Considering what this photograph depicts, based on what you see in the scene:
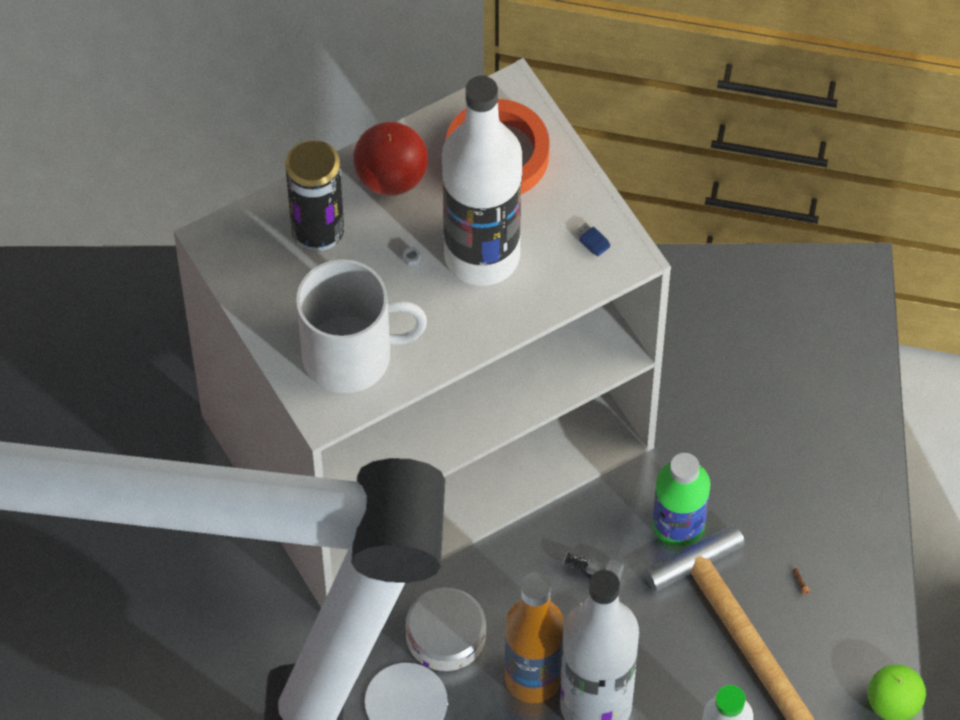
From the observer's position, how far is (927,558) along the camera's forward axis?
482.0 centimetres

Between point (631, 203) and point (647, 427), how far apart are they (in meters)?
1.00

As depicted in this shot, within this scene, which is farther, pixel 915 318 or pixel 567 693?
pixel 915 318

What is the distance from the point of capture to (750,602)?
3775 millimetres

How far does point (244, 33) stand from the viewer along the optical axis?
5.23 meters

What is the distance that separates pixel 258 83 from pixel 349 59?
5.51 inches

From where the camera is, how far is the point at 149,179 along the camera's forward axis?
511.1cm

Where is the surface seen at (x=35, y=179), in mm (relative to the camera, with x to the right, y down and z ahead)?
(-646, -262, 5111)

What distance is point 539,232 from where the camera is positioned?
353.1 cm

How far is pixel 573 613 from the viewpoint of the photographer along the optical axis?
3547mm

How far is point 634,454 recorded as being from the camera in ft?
12.63

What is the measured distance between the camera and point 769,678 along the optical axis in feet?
12.16

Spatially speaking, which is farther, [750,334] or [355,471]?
[750,334]

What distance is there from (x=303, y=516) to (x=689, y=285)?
980mm

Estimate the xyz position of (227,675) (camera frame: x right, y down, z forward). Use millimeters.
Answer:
(-268, 335, 3735)

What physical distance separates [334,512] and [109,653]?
0.74m

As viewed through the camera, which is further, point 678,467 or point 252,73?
point 252,73
